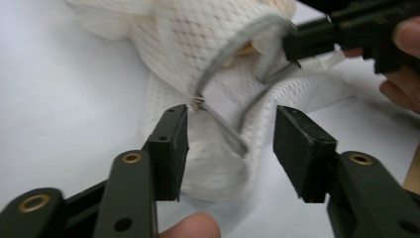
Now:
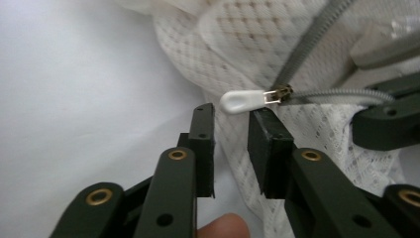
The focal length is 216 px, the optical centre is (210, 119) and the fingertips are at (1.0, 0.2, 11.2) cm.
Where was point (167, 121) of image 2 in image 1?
[133, 127]
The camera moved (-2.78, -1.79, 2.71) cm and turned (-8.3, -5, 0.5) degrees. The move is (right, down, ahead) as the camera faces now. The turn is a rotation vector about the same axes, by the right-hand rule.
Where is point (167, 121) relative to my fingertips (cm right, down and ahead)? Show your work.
Match in image 1: (133, 127)
Lens distortion: small
Corrected for the turn = (133, 127) rotated by (8.3, 5, -0.5) degrees = (153, 96)
Parallax in y = 96 - 121 = -25 px
Pixels from centre = 96 - 119 = -23 px
Depth = (focal length · move down - pixels from centre · move ahead) / parallax = (216 · (-1.79) - (-23) · 2.71) / (-25) = (-386.64 - (-62.33)) / (-25) = -324.31 / (-25) = 13.0 cm
Right of the camera = (x - centre x) · depth / focal length = (167 - 210) · 13.0 / 216 = -2.6 cm
Down from the camera = (y - centre y) · depth / focal length = (121 - 119) · 13.0 / 216 = 0.1 cm
From the fingertips = (right, down, depth) - fingertips = (-2.6, 0.1, 13.0) - (1.0, 0.2, 11.2) = (-3.6, -0.1, 1.8) cm
Between the fingers? no
